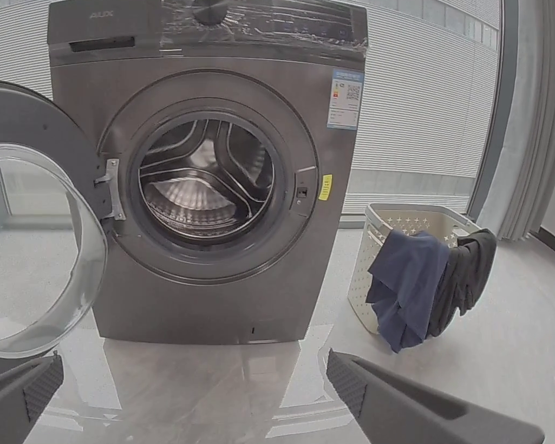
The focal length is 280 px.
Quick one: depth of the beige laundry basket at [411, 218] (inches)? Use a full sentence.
The beige laundry basket at [411, 218] appears at a camera distance of 39.5 in.

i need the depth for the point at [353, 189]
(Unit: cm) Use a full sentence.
The camera is separated from the point at [353, 189] by 157.9 cm.

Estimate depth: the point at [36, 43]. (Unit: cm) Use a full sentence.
The estimated depth of the point at [36, 43] from the camera is 78.4 cm.

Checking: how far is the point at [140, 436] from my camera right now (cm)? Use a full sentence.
The point at [140, 436] is at a depth of 46.9 cm.

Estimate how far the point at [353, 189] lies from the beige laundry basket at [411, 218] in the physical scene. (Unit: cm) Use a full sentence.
Between the beige laundry basket at [411, 218] and the point at [353, 189], the distance is 60.1 cm.

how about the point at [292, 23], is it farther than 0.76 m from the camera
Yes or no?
No.

